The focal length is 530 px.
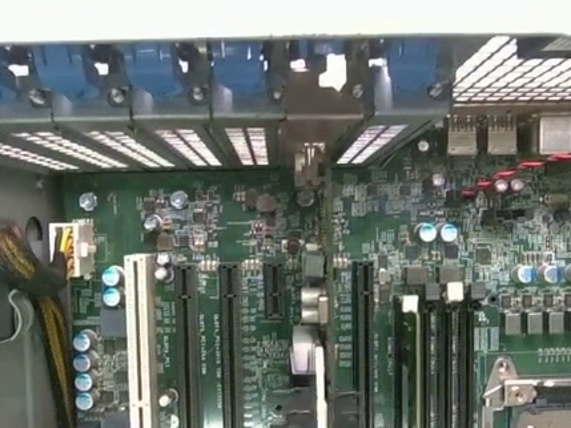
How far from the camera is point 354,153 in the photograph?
8.13 inches

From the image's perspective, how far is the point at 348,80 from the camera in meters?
0.137

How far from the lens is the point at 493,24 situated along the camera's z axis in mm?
96

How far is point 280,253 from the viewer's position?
0.243 m

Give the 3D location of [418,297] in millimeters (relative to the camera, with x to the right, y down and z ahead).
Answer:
(60, 37, 231)

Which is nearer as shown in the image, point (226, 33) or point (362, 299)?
point (226, 33)

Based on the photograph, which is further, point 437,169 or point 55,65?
point 437,169

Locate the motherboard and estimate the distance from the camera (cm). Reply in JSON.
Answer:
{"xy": [399, 263], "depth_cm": 24.4}

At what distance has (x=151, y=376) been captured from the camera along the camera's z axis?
230mm

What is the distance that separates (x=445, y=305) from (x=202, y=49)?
0.161 m

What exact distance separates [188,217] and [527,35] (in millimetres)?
175

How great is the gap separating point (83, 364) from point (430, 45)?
0.198 m

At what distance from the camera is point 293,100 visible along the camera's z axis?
0.451 feet

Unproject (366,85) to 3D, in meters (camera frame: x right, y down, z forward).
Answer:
(0.021, -0.033, 0.137)

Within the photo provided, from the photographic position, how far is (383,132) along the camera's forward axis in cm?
16.3

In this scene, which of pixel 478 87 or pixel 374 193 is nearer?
pixel 478 87

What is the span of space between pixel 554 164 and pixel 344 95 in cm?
13.7

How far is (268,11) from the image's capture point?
95 mm
